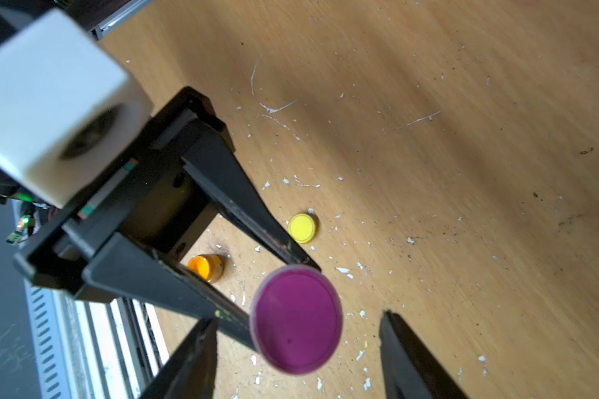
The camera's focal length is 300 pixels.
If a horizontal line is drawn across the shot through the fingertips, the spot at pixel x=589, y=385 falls below it.
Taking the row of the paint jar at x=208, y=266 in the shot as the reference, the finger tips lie below it.
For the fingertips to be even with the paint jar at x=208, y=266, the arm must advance 0.197 m.
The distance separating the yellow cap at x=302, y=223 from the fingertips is 0.258 m.
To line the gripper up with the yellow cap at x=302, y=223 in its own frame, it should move 0.011 m right and 0.130 m down.
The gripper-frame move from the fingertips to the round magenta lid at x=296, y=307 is 0.001 m right, 0.001 m up and 0.008 m forward.
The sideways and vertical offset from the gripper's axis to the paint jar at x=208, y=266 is 0.099 m left and 0.168 m down.
